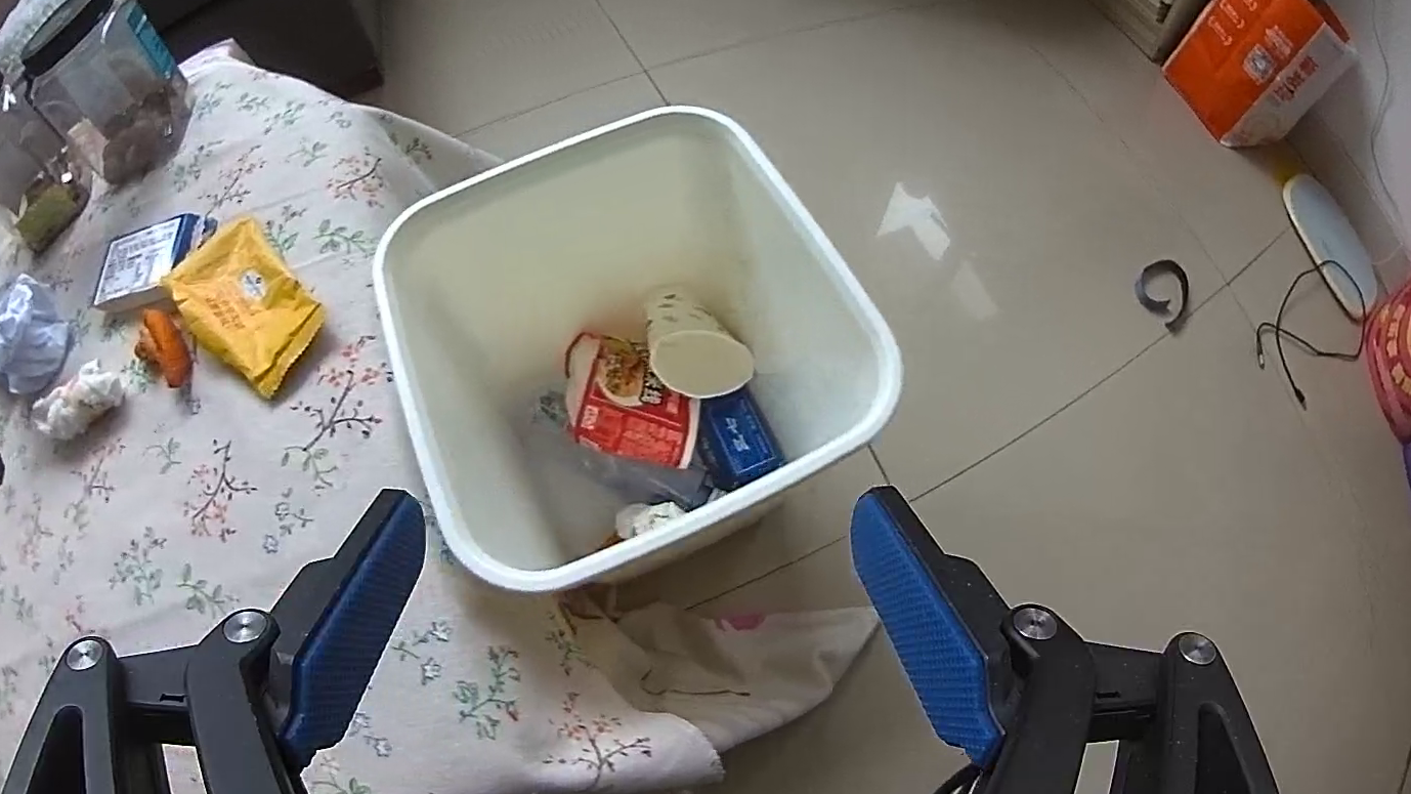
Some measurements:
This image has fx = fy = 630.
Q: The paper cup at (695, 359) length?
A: 90 mm
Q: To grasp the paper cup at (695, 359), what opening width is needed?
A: 59 mm
